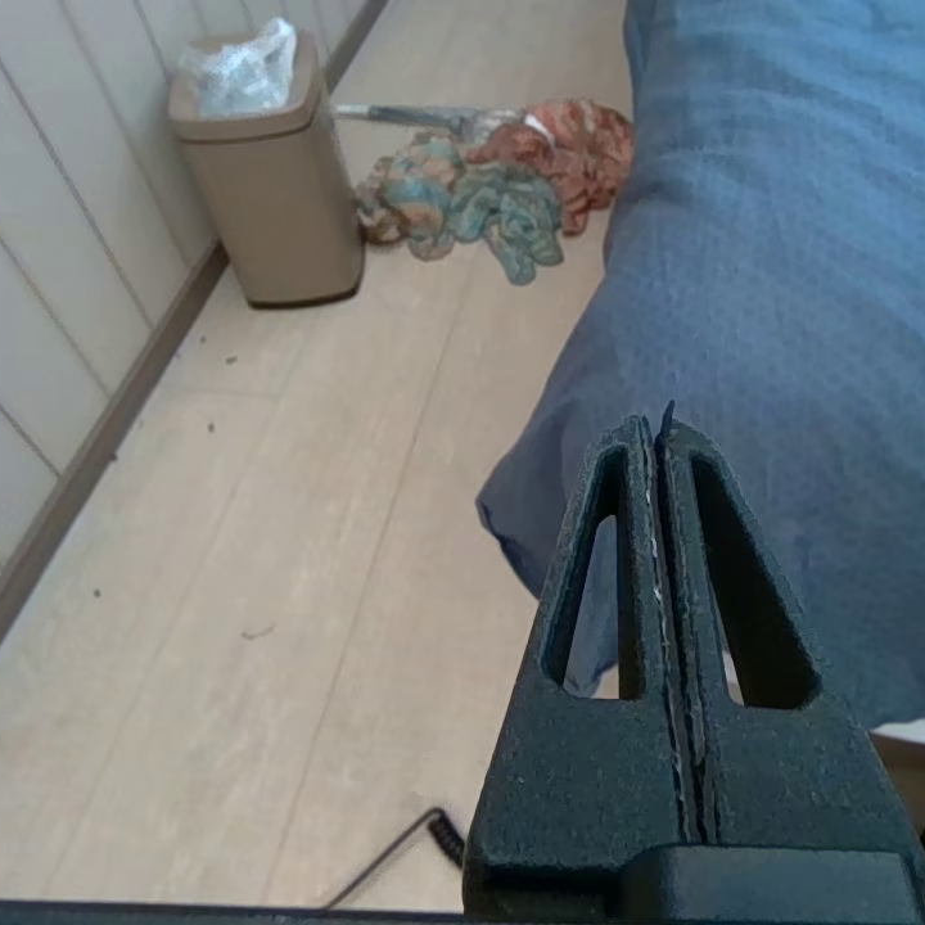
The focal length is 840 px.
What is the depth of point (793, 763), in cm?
7.8
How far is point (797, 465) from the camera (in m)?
0.363
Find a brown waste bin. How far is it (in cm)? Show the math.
Pixel: (265, 158)
Opposite edges: (207, 203), (340, 159)
Span in pixels = sqrt((340 - 207)^2 + (203 - 159)^2) = 140 px
Actual span ≈ 18.8 cm
Depth = focal length * actual span / span in pixels = 840 * 18.8 / 140 = 112.8 cm
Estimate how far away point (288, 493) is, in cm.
109.2
